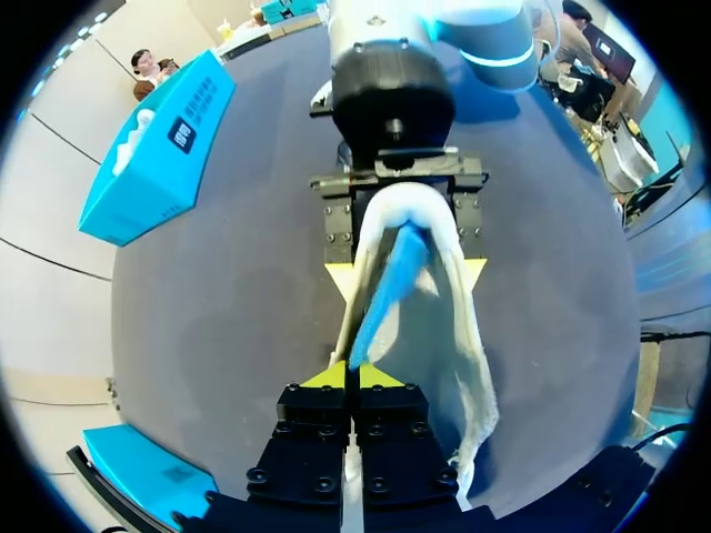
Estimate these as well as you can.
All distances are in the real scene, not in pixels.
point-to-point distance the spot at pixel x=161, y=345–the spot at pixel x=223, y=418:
153 mm
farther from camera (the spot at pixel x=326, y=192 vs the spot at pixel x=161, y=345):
the spot at pixel x=161, y=345
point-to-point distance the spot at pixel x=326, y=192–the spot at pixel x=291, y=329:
134 mm
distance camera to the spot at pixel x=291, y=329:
221 mm
